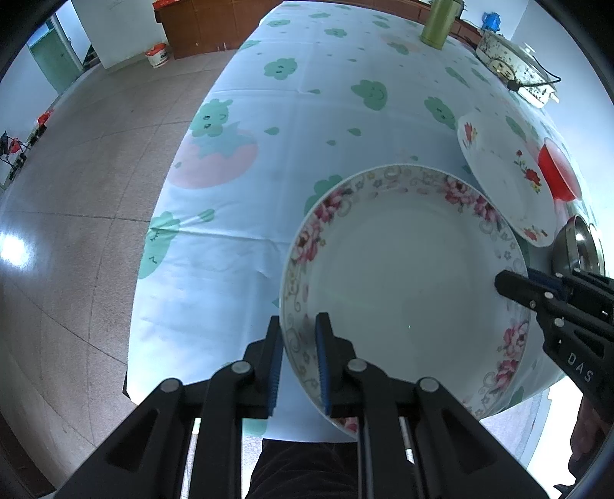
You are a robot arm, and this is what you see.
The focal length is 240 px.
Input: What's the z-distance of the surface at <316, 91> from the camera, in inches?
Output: It's 8.4 inches away.
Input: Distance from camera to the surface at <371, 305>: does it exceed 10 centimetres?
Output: yep
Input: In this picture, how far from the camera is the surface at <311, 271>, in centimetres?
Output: 13.7 centimetres.
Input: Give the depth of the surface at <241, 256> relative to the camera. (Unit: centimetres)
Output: Depth: 16.3 centimetres.
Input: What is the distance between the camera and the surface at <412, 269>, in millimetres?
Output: The camera is 146 millimetres from the surface at <412, 269>.
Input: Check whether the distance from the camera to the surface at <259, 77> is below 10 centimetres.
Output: nope
